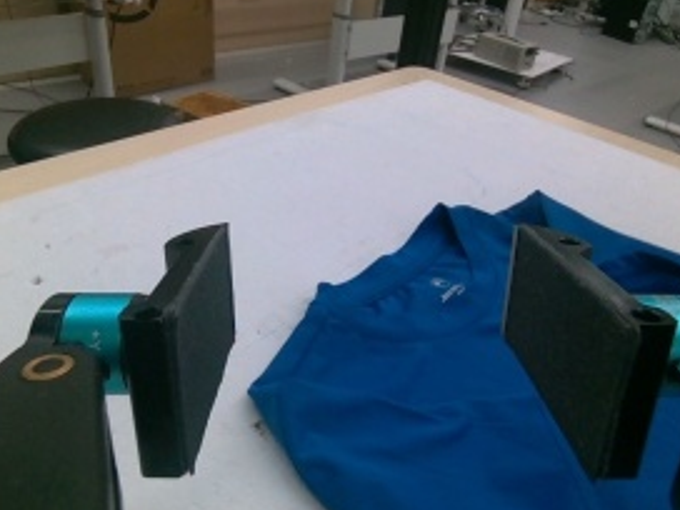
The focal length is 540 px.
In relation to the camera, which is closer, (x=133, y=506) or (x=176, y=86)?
(x=133, y=506)

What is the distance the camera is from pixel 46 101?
2.043 metres

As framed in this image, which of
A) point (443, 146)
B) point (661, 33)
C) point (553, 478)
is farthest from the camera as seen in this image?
point (661, 33)

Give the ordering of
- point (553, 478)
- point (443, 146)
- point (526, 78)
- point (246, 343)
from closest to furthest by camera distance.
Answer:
point (553, 478), point (246, 343), point (443, 146), point (526, 78)

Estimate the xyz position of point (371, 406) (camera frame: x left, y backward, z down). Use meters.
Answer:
(-0.014, -0.240, 0.067)

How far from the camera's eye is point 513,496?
21.7cm

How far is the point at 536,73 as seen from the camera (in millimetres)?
2768

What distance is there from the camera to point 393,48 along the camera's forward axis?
2.353 metres

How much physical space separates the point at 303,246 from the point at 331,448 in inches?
6.24

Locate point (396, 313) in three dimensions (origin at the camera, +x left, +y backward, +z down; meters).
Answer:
(-0.030, -0.297, 0.032)

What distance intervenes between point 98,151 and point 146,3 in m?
1.857

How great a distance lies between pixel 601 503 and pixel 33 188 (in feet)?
1.245

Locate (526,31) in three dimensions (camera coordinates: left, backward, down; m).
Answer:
(-1.291, -3.800, -1.556)

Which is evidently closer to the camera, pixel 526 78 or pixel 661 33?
pixel 526 78

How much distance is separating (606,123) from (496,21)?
1.303 meters

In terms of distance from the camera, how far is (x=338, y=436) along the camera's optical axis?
22.3cm

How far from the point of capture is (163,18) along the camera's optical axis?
2.095 metres

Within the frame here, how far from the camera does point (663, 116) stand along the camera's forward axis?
2.602 metres

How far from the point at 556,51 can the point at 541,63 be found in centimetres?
61.1

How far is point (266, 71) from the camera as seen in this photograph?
260.0 centimetres

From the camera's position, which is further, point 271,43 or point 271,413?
point 271,43

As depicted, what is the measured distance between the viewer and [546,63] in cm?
294.9

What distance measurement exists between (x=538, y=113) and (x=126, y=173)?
1.484ft
